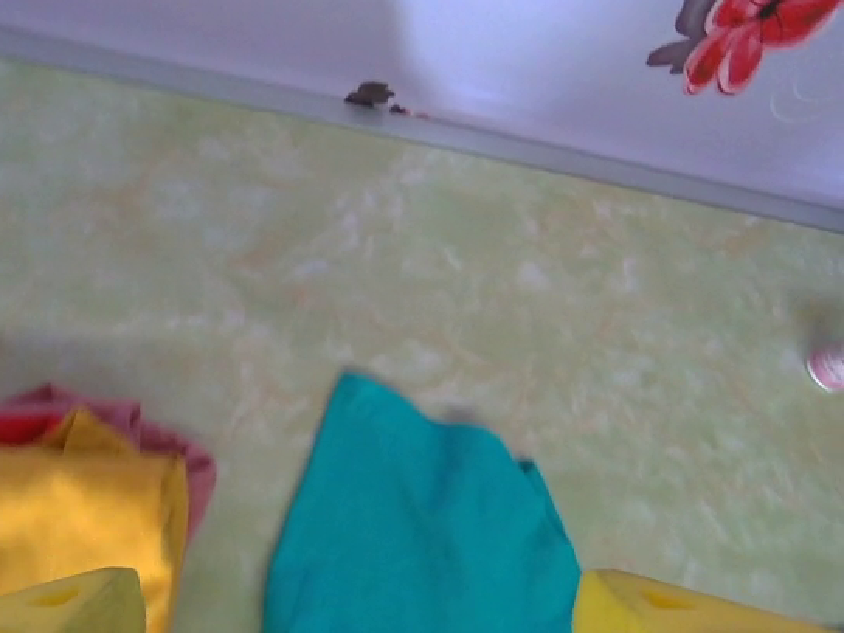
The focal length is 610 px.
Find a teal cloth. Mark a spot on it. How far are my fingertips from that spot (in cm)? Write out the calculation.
Where the fingertips would meet: pixel (357, 562), depth ≈ 9.5 cm
Teal cloth: pixel (424, 573), depth ≈ 28.9 cm
Forward = object depth - fingertip depth = 28.9 - 9.5 = 19.4 cm
Right of the fingertips ≈ 3.4 cm
Down from the fingertips ≈ 6.6 cm
Distance = sqrt(forward^2 + right^2 + down^2) = sqrt(19.4^2 + 3.4^2 + 6.6^2) = 20.8 cm
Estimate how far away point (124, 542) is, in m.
0.193
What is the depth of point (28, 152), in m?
0.333
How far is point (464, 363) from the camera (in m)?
0.342
